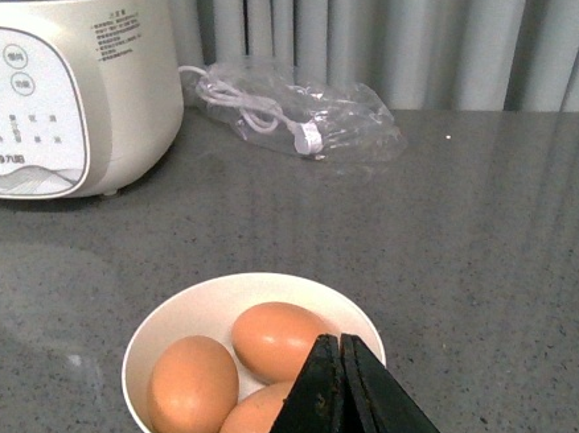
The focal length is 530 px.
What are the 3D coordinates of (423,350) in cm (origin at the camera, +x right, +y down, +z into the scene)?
(7.8, 7.8, 30.4)

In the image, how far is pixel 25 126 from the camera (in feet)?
1.262

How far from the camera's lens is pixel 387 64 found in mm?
660

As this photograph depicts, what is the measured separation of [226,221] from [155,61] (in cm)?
14.9

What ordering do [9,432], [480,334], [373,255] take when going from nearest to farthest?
[9,432] < [480,334] < [373,255]

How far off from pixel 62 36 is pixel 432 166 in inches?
13.75

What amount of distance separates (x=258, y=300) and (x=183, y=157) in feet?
0.968

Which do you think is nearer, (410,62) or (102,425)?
(102,425)

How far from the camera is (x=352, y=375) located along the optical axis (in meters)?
0.084

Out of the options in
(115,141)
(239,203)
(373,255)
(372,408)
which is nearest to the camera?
(372,408)

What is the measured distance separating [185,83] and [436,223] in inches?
14.38

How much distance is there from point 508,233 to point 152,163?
0.307 m

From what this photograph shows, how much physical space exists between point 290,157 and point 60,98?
0.236 m

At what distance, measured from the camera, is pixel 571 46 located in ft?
2.019

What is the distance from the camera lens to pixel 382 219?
43.4cm

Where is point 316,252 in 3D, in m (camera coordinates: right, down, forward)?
(0.020, 0.027, 0.391)

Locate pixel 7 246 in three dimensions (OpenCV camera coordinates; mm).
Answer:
(-215, 23, 396)

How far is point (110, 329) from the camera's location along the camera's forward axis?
319mm

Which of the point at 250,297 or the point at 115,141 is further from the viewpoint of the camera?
the point at 115,141

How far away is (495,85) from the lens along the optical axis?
649 mm

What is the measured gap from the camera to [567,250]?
0.396 metres

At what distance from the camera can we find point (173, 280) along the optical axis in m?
0.361

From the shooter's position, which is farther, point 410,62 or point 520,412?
point 410,62
